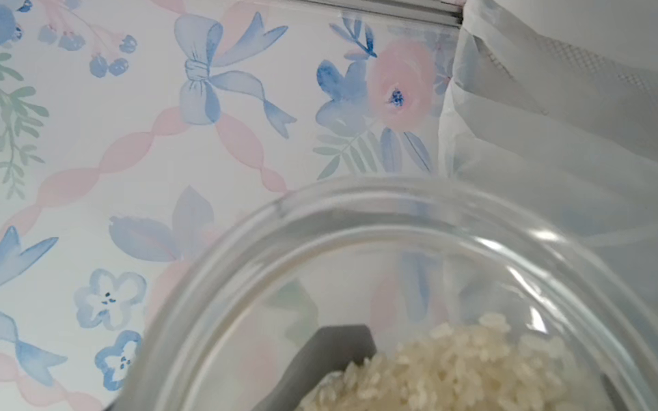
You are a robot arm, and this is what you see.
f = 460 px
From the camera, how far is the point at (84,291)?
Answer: ~62.5 cm
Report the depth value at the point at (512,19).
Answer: ~19.4 cm
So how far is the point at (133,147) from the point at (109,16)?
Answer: ~16.0 cm
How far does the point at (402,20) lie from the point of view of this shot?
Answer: ~72.8 cm
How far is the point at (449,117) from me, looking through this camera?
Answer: ~23.0 cm
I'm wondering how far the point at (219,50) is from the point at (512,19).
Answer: ~53.7 cm
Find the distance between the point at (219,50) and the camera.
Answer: ~65.9 cm
